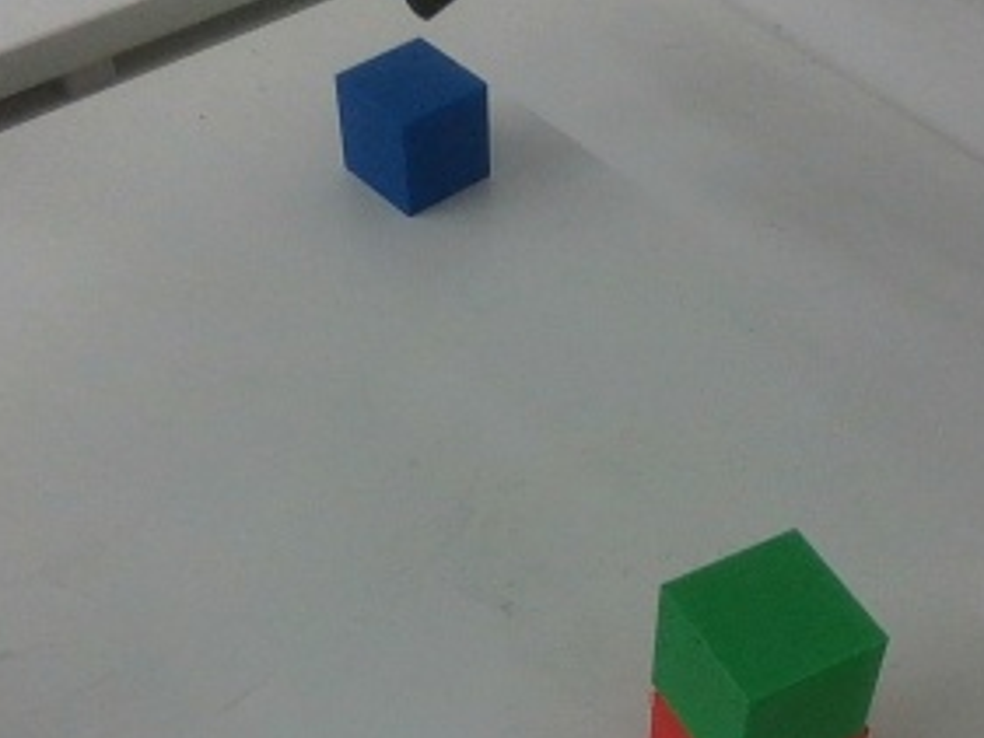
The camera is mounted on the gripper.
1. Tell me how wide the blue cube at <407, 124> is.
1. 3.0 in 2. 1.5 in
1. 3.0 in
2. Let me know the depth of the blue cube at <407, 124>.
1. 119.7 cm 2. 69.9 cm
2. 69.9 cm
